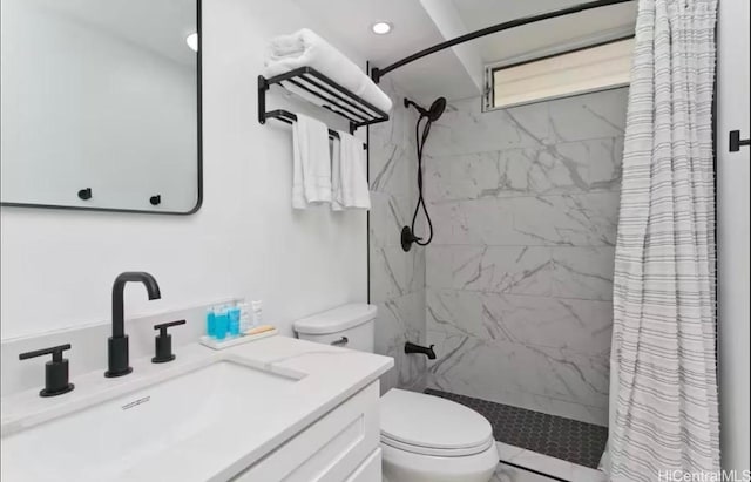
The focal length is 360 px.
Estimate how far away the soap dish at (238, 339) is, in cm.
105.6
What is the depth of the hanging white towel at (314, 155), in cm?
137.3
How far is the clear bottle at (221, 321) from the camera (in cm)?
106.8
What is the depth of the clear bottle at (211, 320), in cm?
106.9
